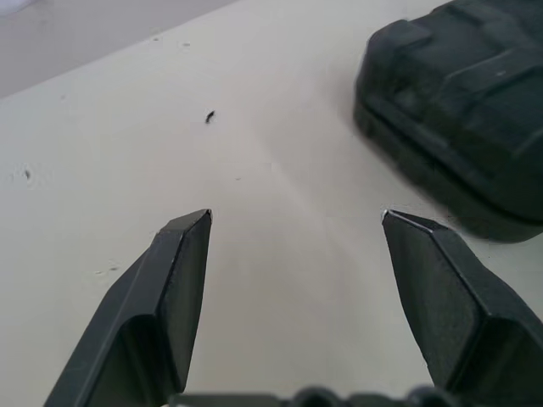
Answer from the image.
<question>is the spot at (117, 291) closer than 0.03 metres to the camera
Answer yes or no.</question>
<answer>no</answer>
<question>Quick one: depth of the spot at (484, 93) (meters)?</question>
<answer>About 0.149 metres from the camera.</answer>
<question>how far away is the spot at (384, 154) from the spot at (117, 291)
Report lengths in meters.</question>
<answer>About 0.173 metres, straight-line.</answer>
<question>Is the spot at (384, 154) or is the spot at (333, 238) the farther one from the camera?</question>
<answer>The spot at (384, 154).</answer>
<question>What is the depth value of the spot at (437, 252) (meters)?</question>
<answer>0.071 metres, roughly.</answer>
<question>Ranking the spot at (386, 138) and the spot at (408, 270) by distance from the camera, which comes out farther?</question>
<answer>Probably the spot at (386, 138).</answer>
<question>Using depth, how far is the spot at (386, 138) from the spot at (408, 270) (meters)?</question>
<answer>It comes to 0.122 metres.</answer>
